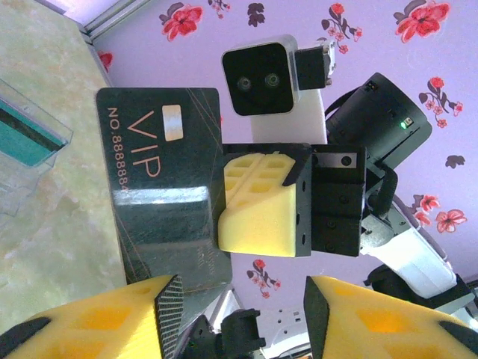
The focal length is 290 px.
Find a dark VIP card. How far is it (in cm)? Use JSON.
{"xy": [161, 132], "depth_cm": 9.1}
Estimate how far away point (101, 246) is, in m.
0.457
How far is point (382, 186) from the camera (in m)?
0.269
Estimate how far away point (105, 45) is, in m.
0.801
